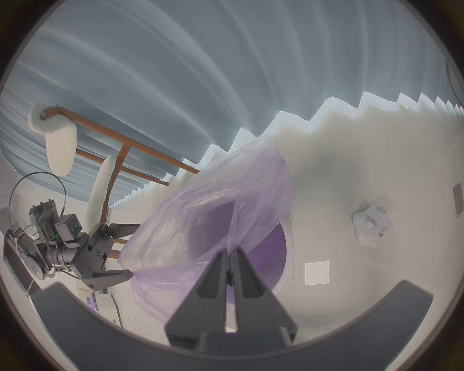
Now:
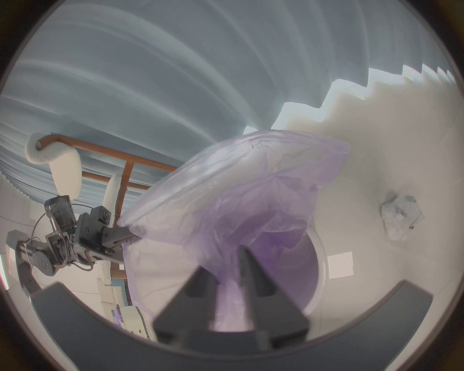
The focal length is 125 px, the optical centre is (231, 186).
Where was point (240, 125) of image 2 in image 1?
[235, 125]
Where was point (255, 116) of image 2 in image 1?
[250, 120]
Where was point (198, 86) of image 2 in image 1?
[203, 85]
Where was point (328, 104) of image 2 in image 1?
[318, 118]
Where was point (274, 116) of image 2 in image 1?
[268, 122]
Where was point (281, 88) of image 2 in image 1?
[277, 98]
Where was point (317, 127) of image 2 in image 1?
[304, 138]
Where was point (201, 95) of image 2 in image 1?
[204, 93]
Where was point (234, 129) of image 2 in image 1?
[229, 128]
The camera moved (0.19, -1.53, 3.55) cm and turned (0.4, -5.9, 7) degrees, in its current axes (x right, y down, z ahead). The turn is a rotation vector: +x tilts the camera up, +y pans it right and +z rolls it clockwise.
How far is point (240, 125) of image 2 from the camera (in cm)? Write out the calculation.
Match in image 1: (235, 125)
Lens distortion: small
Without the rotation = (235, 125) rotated by (-0.4, 5.9, -7) degrees = (240, 125)
Shift in x = 240 − 240 = 0 px, too small to triangulate
Estimated depth ≈ 47.6 cm
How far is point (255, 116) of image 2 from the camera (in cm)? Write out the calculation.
Match in image 1: (250, 120)
Lens distortion: too large to triangulate
Estimated depth ≈ 37.1 cm
